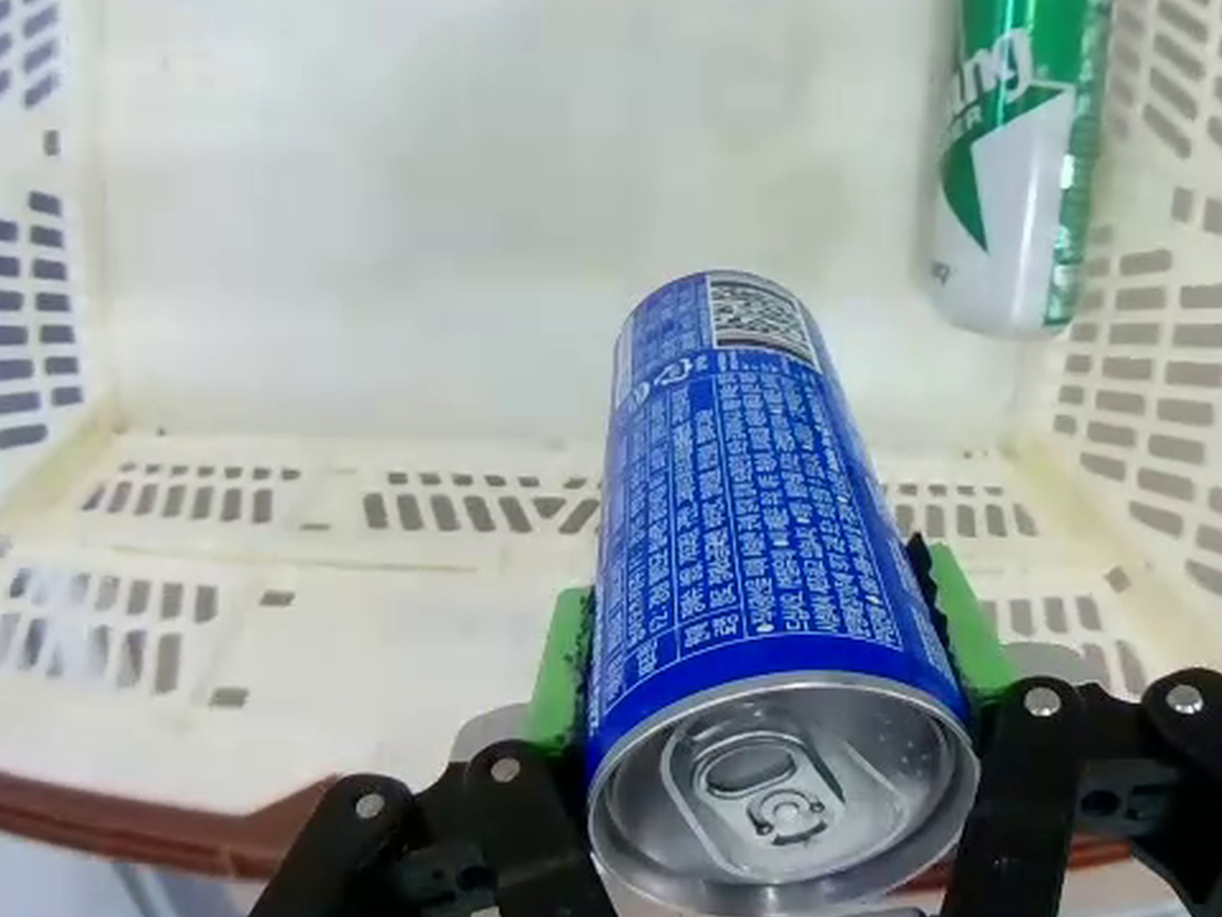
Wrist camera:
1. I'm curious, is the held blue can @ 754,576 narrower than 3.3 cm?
no
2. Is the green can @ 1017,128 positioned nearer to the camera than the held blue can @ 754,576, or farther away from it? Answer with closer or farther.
farther
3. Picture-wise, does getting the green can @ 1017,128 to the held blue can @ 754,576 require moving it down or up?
down
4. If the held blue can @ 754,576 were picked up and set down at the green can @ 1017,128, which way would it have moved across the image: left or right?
right
